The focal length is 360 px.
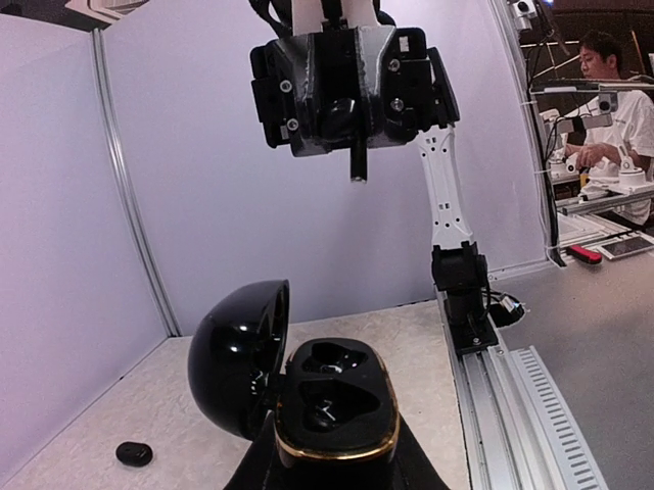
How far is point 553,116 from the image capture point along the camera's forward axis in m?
0.65

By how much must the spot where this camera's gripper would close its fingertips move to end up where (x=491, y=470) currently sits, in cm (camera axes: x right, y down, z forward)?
(16.2, 17.4, 19.3)

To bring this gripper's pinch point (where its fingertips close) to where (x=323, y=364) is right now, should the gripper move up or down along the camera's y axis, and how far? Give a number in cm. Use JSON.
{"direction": "up", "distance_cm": 2.2}

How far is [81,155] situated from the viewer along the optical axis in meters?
0.75

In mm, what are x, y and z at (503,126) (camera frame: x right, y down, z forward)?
(380, -261, 694)

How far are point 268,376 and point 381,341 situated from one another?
0.57 m

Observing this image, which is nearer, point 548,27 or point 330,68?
point 330,68

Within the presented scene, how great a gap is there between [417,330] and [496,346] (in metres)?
0.16

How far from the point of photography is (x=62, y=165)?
2.247ft

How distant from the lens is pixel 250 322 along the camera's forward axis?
0.09 m

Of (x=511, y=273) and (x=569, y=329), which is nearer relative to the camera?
(x=569, y=329)

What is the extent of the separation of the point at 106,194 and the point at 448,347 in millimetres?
881

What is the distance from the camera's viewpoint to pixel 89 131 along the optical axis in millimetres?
782

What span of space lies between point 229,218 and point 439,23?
67.3 centimetres

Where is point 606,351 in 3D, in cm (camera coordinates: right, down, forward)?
(38.3, 14.6, 37.9)

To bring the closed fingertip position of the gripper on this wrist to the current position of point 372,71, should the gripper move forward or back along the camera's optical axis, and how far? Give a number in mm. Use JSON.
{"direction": "forward", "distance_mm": 30}

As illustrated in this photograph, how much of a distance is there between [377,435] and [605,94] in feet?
3.00

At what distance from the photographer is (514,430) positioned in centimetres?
32.8

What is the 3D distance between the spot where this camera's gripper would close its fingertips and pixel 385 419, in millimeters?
36

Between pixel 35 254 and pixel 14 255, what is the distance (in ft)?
0.18

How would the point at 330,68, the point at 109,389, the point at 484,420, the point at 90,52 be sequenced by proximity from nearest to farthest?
the point at 330,68 → the point at 484,420 → the point at 109,389 → the point at 90,52

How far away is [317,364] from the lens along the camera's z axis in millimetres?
84

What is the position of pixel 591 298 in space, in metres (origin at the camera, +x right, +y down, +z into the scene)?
(0.465, 0.093, 0.517)

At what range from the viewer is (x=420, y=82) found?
0.18 meters

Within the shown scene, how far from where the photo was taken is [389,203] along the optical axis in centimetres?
78.5

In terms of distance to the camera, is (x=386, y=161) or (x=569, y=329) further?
(x=386, y=161)

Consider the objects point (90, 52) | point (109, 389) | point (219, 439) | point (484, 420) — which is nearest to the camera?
point (484, 420)
